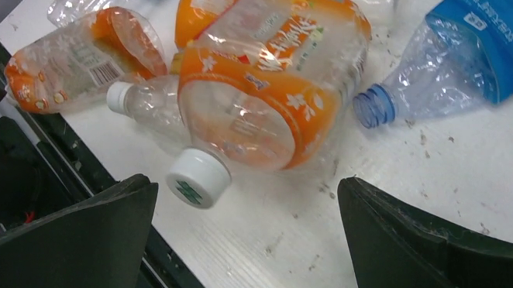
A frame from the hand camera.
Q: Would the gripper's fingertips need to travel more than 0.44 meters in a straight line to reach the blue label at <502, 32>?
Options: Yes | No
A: No
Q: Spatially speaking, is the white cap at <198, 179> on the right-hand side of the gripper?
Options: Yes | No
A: No
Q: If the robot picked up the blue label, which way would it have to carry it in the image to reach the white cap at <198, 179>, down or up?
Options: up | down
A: down
